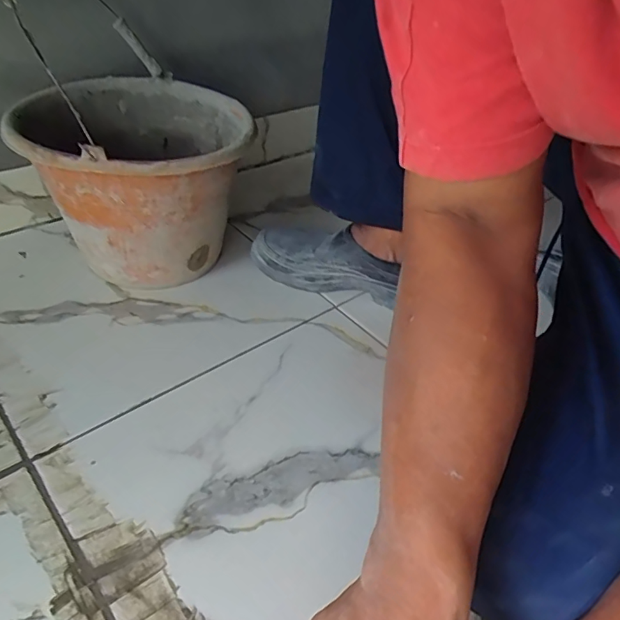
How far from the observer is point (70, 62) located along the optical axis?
62.5 cm

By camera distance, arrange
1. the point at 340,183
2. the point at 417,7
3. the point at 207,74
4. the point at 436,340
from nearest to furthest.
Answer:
the point at 417,7 → the point at 436,340 → the point at 340,183 → the point at 207,74

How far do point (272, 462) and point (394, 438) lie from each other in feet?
0.756

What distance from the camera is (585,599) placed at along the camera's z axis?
0.289m

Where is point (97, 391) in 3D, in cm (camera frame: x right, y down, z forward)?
(-23.1, 8.9, 53.6)

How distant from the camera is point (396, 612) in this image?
0.827ft

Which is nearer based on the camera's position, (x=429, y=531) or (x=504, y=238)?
(x=429, y=531)

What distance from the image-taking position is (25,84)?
0.638 meters

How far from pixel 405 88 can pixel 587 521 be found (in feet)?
0.907

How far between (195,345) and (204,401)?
0.086m

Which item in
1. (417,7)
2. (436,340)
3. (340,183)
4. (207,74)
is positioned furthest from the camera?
(207,74)

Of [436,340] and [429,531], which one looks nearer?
[429,531]

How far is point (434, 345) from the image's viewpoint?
28.1 centimetres

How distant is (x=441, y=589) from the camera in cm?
24.5

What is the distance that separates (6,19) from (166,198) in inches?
8.84

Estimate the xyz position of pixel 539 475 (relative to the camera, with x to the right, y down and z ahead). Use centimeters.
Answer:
(15.0, 10.8, 31.4)

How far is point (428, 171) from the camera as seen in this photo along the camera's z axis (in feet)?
0.934

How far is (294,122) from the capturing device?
0.966 m

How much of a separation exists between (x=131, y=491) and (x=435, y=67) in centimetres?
41.5

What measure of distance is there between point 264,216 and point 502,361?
0.613 meters

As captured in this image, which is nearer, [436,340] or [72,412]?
[436,340]

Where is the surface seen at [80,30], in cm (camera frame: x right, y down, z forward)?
(-28.2, -34.3, 63.4)

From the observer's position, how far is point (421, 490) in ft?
0.870
